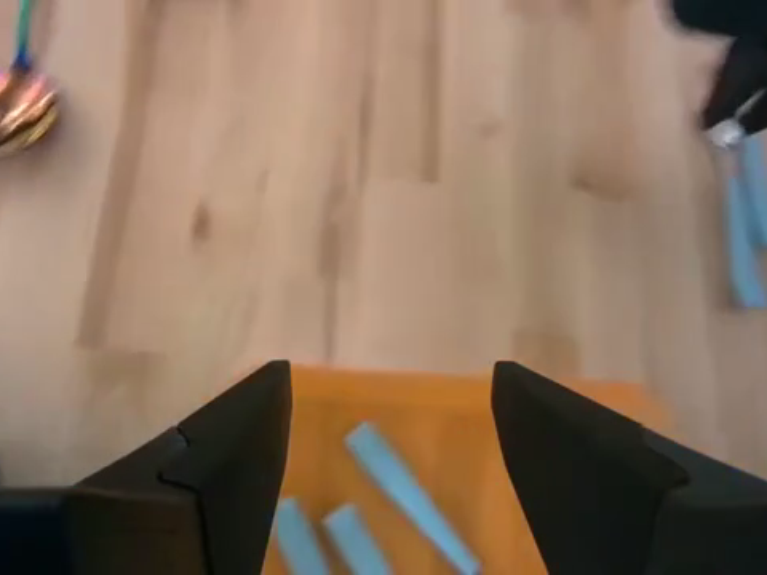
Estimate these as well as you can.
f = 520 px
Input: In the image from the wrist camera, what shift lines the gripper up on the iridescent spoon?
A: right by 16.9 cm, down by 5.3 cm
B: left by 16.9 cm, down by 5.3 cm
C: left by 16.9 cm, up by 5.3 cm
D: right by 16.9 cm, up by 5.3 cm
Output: C
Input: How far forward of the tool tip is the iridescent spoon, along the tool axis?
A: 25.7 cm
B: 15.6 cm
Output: B
